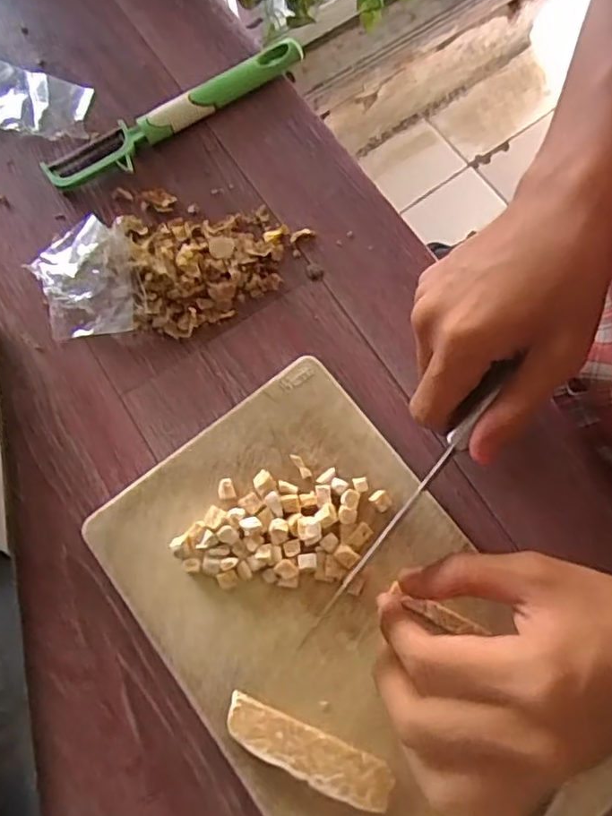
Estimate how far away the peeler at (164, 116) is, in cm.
38.0
